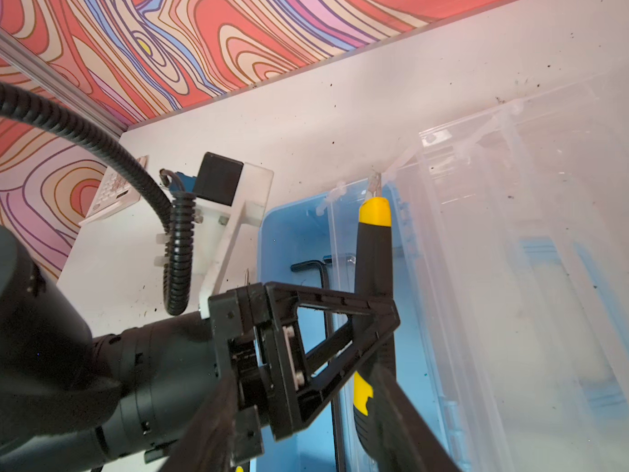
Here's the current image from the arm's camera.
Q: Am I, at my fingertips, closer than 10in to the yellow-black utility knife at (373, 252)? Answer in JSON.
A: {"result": true}
